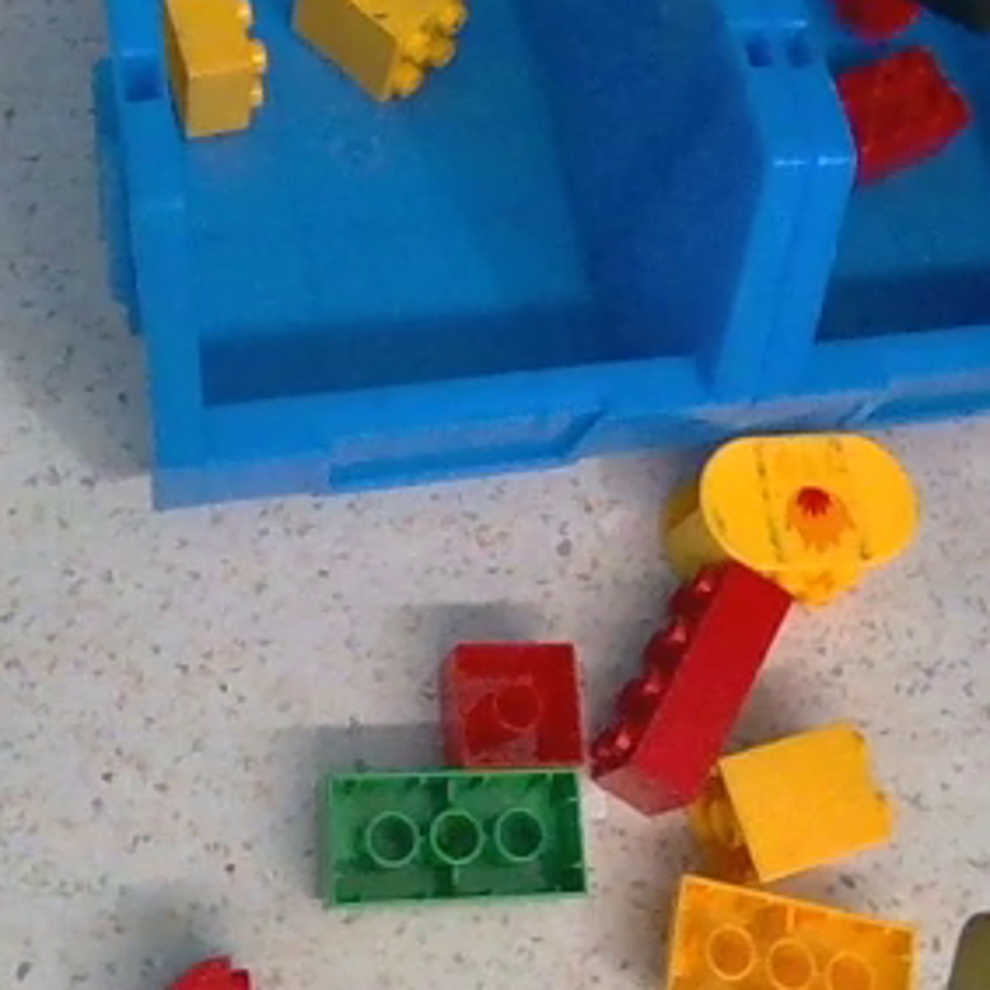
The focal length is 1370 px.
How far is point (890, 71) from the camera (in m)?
0.436
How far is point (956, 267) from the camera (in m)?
0.440
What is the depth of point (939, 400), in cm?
38.5
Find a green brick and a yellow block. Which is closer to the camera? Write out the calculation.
Green brick: at (404, 834), depth ~ 33.8 cm
Yellow block: at (383, 5), depth ~ 39.6 cm
Compare the depths: 33.8 < 39.6
Closer to the camera: green brick
